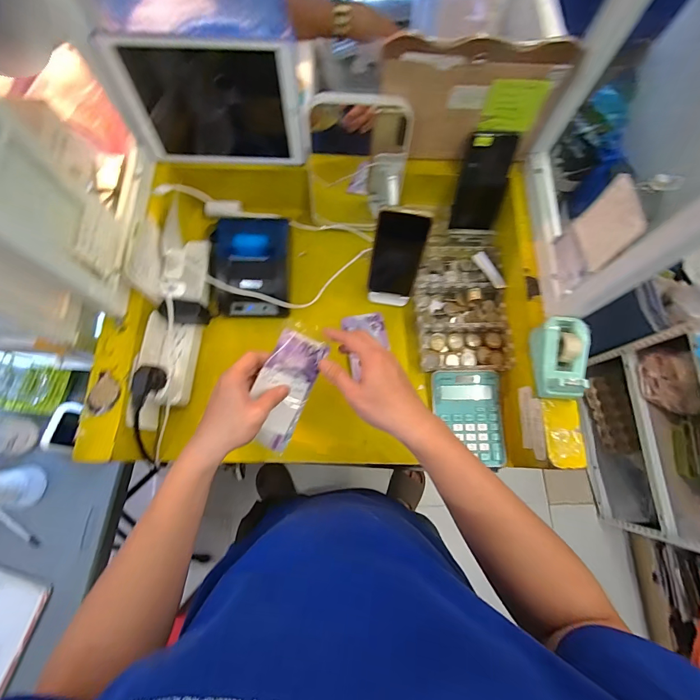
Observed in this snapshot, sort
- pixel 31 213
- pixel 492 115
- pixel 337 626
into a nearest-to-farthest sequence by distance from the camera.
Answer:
pixel 337 626, pixel 31 213, pixel 492 115

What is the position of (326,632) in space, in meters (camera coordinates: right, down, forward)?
(-0.015, 0.184, 0.237)

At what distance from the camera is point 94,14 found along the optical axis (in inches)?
17.12

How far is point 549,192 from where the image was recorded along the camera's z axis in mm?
544

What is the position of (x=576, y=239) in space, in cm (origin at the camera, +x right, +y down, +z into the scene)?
(28.9, -14.2, 46.6)

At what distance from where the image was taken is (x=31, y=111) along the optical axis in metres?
0.434

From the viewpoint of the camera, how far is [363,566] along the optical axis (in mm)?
301

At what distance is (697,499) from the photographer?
110.7cm

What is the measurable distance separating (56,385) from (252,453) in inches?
18.75

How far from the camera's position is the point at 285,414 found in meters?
0.484

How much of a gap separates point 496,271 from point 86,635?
671mm

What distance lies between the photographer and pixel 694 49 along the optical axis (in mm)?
1351

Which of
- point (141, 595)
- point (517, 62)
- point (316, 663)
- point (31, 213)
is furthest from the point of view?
point (517, 62)

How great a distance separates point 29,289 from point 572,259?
0.669 metres

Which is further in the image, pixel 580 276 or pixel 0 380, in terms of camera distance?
pixel 0 380

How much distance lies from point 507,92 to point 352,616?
2.021ft

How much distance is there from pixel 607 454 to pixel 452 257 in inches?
47.90

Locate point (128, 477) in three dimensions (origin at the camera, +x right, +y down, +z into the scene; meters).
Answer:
(-0.448, 0.258, 0.736)

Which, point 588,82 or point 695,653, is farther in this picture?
point 695,653

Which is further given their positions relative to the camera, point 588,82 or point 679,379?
point 679,379

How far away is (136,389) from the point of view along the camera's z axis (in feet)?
1.566

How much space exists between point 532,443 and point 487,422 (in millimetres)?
73

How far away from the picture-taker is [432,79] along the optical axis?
46.7 cm
